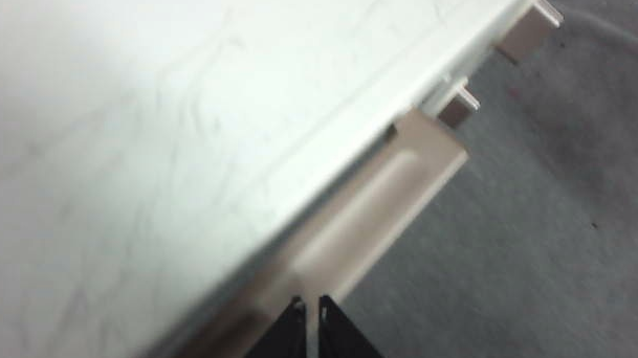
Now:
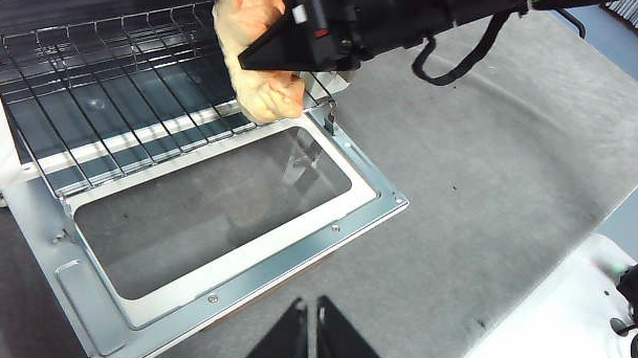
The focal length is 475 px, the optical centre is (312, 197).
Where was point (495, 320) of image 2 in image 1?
out of view
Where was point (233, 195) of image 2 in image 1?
hidden
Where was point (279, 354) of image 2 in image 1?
on the gripper
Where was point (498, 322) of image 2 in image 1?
out of view
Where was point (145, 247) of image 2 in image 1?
out of view
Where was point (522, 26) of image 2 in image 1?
out of view
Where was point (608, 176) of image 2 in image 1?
out of view
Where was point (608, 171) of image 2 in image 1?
out of view
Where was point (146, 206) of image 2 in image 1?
out of view
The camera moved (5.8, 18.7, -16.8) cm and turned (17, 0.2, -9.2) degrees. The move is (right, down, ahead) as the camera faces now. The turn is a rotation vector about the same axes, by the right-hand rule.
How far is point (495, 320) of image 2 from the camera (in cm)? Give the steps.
In image 1: out of view, so can't triangulate
Depth ~ 44.9 cm
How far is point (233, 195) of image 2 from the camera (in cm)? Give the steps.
In image 1: hidden, so can't triangulate
Depth ~ 44.6 cm
